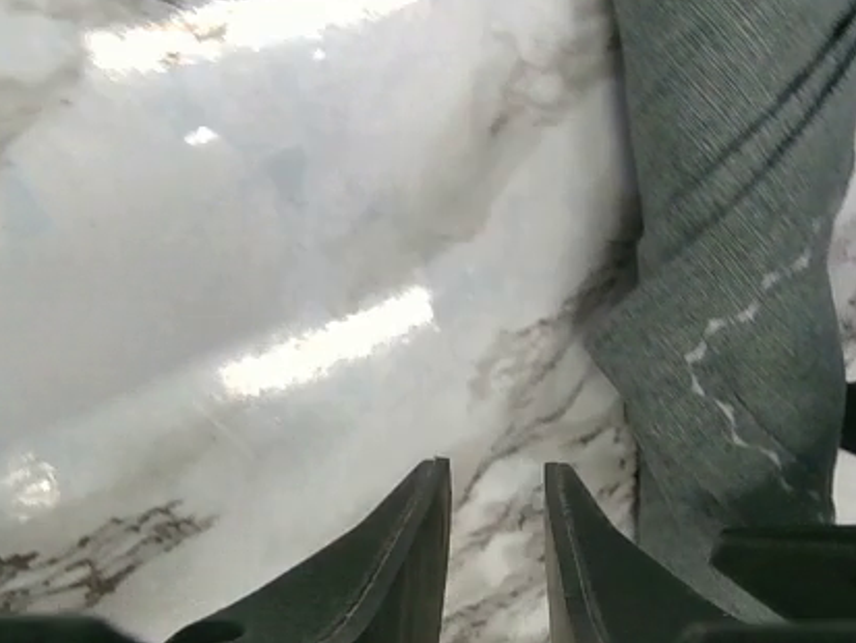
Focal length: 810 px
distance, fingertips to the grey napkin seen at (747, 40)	11.9 centimetres
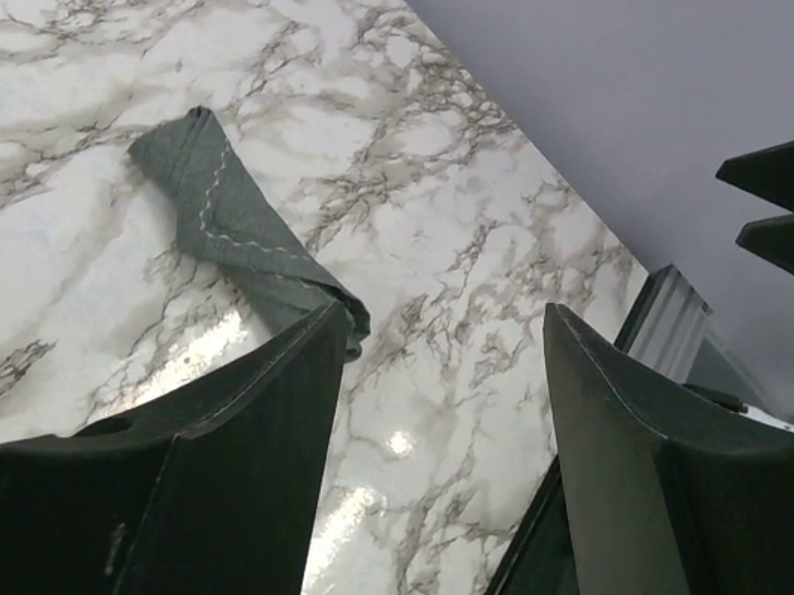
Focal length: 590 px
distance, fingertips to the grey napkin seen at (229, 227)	35.7 centimetres
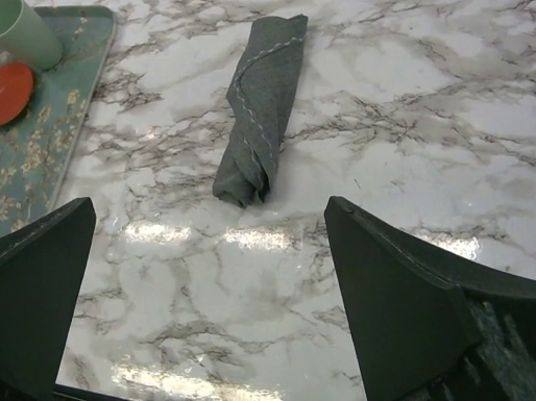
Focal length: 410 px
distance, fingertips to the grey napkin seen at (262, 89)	34.6 centimetres
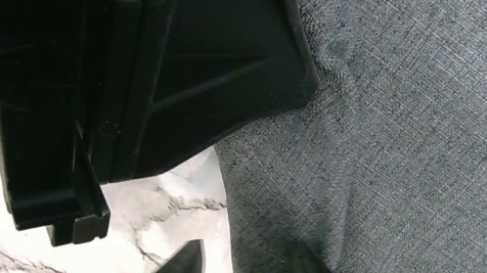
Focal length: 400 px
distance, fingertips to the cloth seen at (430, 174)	8.4 centimetres
